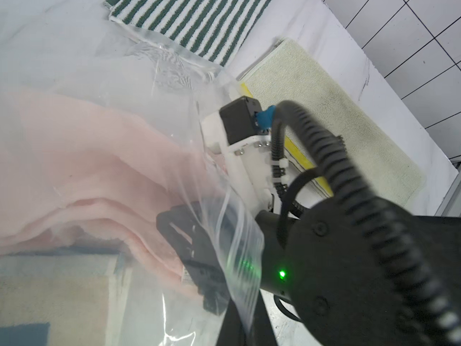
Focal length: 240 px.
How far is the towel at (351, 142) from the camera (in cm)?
40.5
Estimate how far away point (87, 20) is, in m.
0.33
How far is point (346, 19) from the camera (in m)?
0.54
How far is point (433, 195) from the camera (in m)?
0.45
